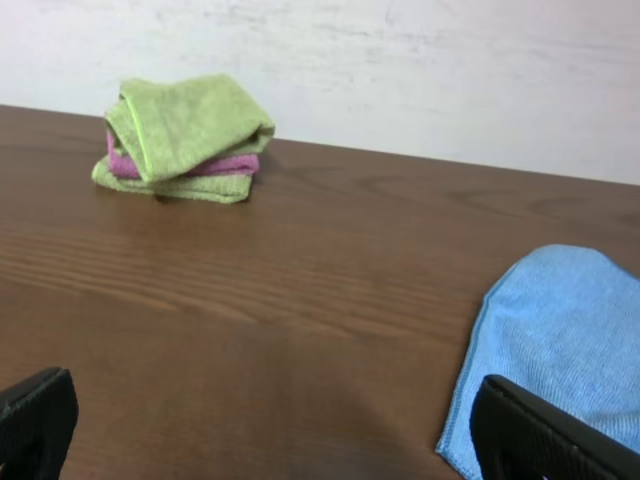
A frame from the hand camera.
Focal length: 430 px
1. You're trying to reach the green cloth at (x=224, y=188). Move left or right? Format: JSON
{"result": "left"}
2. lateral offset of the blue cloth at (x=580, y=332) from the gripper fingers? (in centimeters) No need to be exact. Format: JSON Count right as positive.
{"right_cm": 25}
